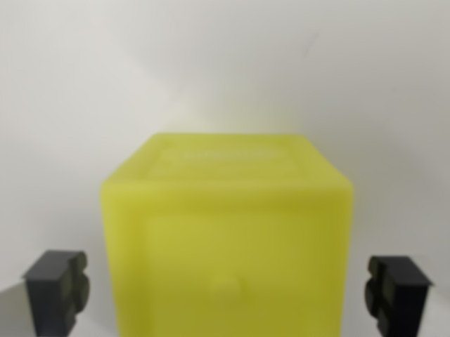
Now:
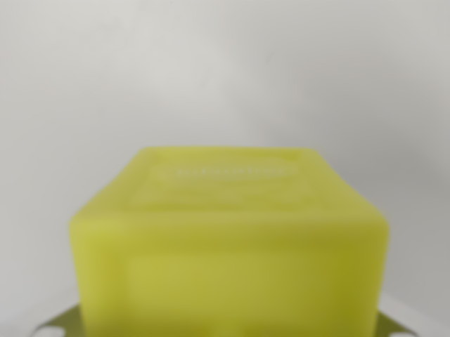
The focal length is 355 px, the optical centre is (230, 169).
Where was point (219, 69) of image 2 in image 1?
[205, 68]
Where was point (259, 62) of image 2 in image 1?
[287, 55]
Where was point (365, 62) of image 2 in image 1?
out of view
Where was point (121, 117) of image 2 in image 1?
[12, 165]
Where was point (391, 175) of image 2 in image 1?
out of view
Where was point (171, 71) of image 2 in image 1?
[106, 74]
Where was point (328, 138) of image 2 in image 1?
[418, 203]
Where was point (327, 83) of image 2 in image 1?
[424, 96]
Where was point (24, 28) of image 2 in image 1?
out of view
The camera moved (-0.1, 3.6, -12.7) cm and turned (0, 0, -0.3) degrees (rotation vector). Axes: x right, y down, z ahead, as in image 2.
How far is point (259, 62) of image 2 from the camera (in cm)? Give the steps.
In image 1: (287, 55)
Lens distortion: small
Corrected for the turn = (287, 55) rotated by (0, 0, 0.3) degrees = (288, 55)
Parallax in x = 288 - 259 = 29 px
Pixels from centre = 288 - 230 = 58 px
Depth = (focal length × move right - pixels from centre × move ahead) / parallax = (355 × (-0.1) - 58 × (-12.7)) / 29 = (-35.5 - (-736.6)) / 29 = 701.1 / 29 = 24.2 cm
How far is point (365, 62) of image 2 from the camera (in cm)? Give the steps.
In image 1: out of view, so can't triangulate
Depth by eye ≈ 24.7 cm
